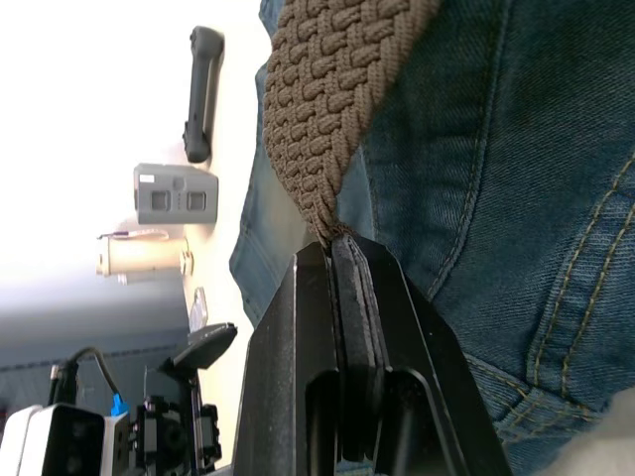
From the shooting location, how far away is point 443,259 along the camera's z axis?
143 millimetres

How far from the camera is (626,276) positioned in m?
0.108

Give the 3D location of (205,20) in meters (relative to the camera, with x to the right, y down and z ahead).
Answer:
(-0.185, -0.358, 0.644)

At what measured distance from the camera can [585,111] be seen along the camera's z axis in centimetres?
10.4

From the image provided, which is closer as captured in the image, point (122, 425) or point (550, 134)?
point (550, 134)

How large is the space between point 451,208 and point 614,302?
0.180 ft

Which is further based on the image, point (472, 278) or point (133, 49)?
point (133, 49)

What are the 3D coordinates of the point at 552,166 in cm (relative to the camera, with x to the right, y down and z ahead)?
(7.0, -2.0, 11.4)

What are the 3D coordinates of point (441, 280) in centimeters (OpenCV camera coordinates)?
(4.7, 1.8, 14.6)

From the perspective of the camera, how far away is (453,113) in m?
0.123

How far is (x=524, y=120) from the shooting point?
4.46 inches

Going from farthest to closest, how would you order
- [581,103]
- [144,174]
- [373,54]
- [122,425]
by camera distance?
[144,174], [122,425], [581,103], [373,54]

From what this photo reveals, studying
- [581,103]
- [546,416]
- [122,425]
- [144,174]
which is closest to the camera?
[581,103]

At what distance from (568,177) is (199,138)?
61.7cm

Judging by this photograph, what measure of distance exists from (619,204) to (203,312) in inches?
27.03

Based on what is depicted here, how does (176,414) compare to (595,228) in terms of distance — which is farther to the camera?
(176,414)

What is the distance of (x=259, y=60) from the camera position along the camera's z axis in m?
0.428

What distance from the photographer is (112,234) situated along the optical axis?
823 millimetres

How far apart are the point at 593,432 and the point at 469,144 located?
0.370 ft

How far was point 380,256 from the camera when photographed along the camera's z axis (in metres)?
0.076

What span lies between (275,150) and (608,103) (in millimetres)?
89

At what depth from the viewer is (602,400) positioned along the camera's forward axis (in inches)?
4.94

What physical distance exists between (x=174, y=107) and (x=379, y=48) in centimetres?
73.1
